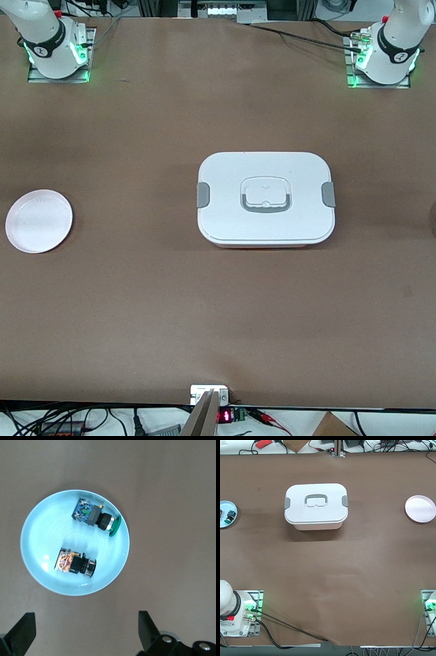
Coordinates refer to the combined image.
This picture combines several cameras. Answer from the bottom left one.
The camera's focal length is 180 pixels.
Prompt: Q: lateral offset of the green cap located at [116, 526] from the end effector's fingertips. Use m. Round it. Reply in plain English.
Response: The side offset from the fingertips to the green cap located at [116, 526] works out to 0.04 m to the right.

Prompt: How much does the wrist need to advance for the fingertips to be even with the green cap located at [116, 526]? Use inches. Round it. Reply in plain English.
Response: For the fingertips to be even with the green cap located at [116, 526], the arm must advance 5 in.

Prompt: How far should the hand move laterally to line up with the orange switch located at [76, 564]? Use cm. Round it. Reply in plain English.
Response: Seen from the wrist camera, the orange switch located at [76, 564] is offset from the fingertips by 3 cm to the left.

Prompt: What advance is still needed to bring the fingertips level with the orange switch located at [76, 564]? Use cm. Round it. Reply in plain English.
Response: The axial distance from the jaws to the orange switch located at [76, 564] is 13 cm.

